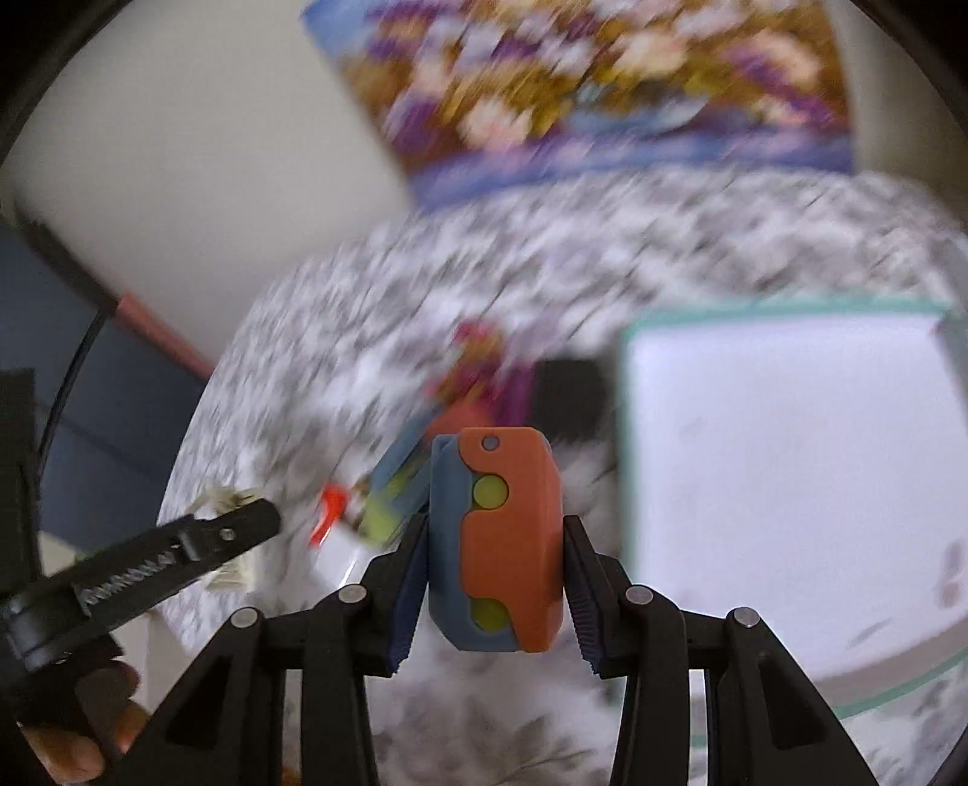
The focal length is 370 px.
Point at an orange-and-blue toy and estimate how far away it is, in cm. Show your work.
Pixel: (495, 481)
Edges: (428, 540), (562, 539)
Span in pixels = sqrt((562 - 428)**2 + (540 - 539)**2) = 134 px
Actual span ~ 4.0 cm
Distance from the camera = focal length * actual span / span in pixels = 370 * 4.0 / 134 = 11.0 cm
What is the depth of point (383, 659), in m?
0.063
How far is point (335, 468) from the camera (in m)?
0.312
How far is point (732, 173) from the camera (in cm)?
26.9
